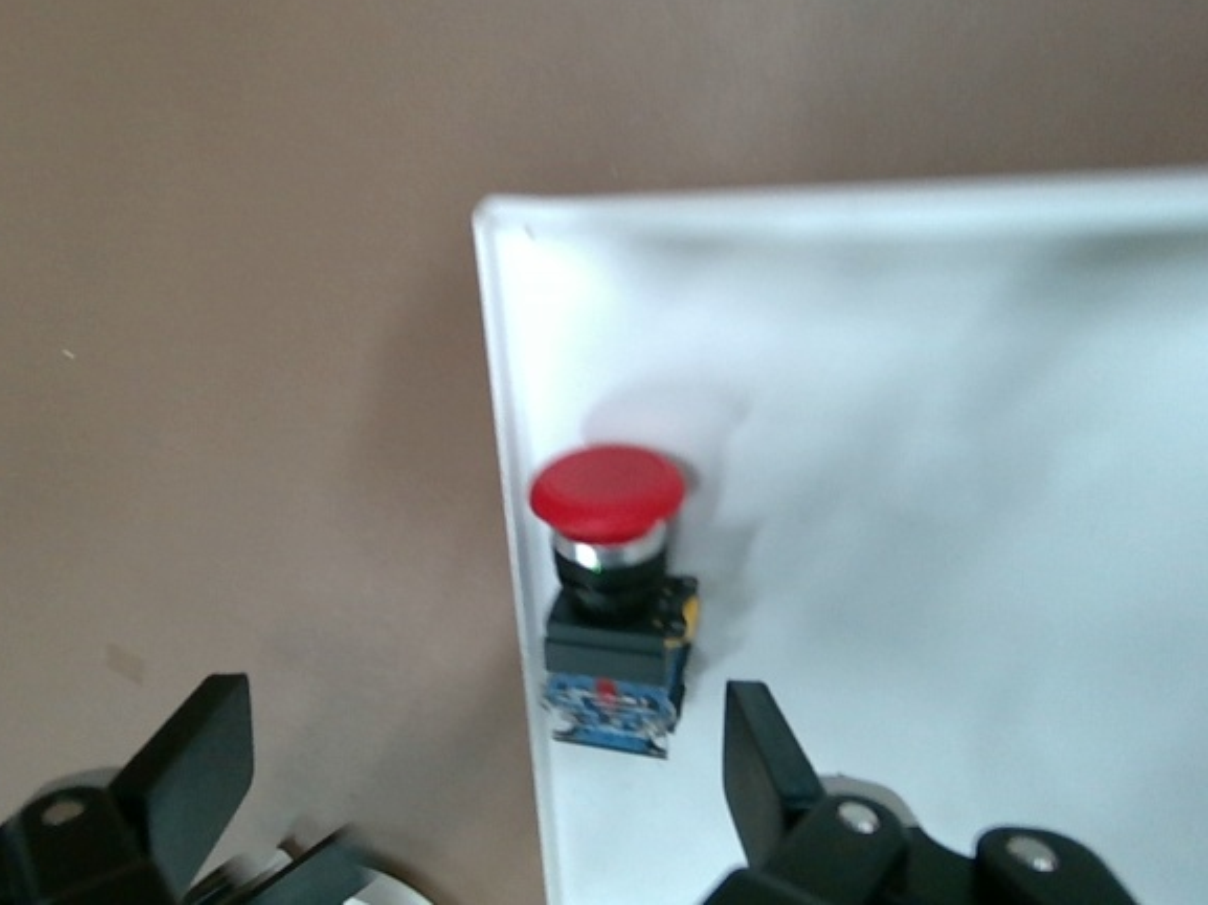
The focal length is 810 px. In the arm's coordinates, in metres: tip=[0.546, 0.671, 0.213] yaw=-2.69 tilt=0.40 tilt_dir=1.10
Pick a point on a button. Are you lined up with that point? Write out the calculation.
Button: at (612, 593)
Spot straight below the gripper: (563, 577)
Offset right in the picture ≈ 0.013 m
Offset up in the picture ≈ -0.004 m
Picture right, in the arm's axes = (cos(yaw), sin(yaw)) = (cos(-2.69), sin(-2.69)) = (-0.900, -0.436)
Picture up, in the arm's axes = (-sin(yaw), cos(yaw)) = (0.436, -0.900)
Move = offset right × picture right + offset up × picture up = 0.013 × (-0.900, -0.436) + (-0.004) × (0.436, -0.900) = (-0.013, -0.002) m
Goal = tip + move = (0.546, 0.671) + (-0.013, -0.002) = (0.533, 0.669) m
Distance to move = √((-0.013)² + (-0.002)²) = 0.013 m
Lined up (within 0.02 m)? 0.013 < 0.02, so yes
